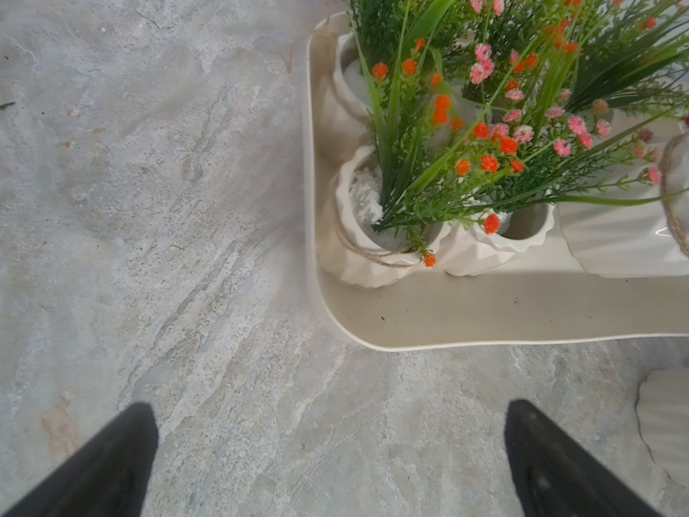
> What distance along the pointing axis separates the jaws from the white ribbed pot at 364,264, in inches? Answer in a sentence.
Measured along the approach axis, the fingertips are short of the white ribbed pot at 364,264 by 5.4 in.
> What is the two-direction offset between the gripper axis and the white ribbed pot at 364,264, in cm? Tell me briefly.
Go 2.2 cm right and 5.1 cm down.
